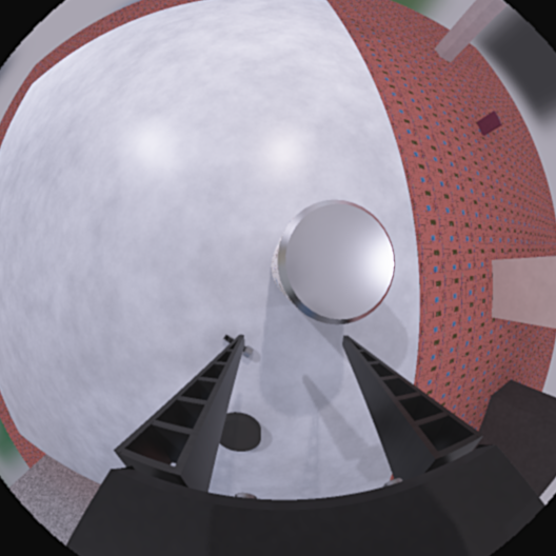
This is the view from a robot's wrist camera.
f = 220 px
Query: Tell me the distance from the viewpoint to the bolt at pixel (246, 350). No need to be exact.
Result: About 213 mm
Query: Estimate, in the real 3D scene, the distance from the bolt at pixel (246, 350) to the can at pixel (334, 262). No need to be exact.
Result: About 141 mm
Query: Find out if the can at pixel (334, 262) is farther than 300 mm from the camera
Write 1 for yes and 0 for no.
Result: 0
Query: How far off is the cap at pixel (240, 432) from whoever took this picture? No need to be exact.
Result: About 208 mm
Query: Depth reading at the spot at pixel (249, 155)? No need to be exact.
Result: About 220 mm
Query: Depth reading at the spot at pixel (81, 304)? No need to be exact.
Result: About 209 mm
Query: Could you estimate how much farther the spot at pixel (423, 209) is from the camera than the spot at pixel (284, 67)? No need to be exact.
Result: About 767 mm
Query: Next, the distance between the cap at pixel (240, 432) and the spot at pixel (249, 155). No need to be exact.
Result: About 321 mm
